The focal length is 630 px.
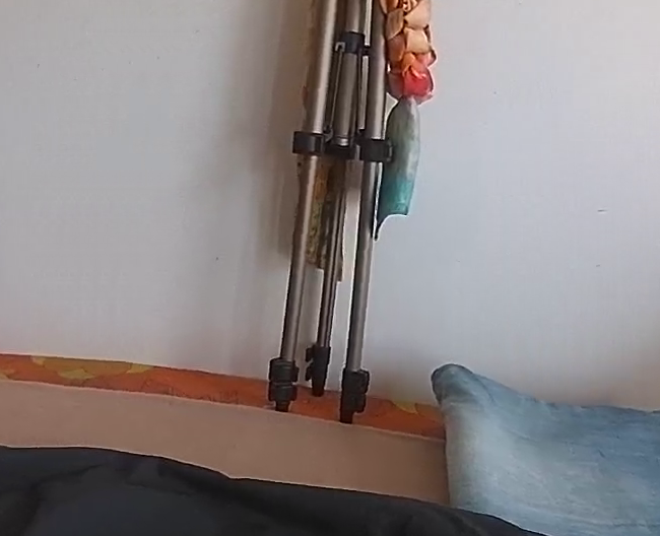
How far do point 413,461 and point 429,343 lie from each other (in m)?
0.14

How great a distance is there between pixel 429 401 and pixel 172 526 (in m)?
0.34

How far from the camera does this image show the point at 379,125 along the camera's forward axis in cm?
52.1

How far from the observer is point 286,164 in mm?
598

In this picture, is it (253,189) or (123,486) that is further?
(253,189)

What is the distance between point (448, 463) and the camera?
1.405ft

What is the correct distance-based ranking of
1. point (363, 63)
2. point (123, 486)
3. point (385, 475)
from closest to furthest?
point (123, 486), point (385, 475), point (363, 63)

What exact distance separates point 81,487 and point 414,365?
0.36m

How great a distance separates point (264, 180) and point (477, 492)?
0.36 metres

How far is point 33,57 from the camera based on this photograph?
599 millimetres

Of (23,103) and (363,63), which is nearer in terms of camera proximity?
(363,63)

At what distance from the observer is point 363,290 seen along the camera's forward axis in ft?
1.78

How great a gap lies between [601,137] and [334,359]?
35.0 cm

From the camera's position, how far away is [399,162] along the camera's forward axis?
0.52 m

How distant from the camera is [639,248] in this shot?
57.0cm

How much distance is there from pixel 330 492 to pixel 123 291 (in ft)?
1.21

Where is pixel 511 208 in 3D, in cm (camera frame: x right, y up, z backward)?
(17.0, 6.4, -58.1)

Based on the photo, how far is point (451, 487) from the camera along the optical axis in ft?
1.31

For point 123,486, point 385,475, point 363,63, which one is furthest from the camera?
point 363,63

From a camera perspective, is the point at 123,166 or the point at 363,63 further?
the point at 123,166

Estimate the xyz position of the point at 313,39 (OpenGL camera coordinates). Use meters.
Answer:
(-0.010, 0.201, -0.516)

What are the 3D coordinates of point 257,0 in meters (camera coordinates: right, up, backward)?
(-0.061, 0.265, -0.567)

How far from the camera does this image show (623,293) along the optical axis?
0.58 m
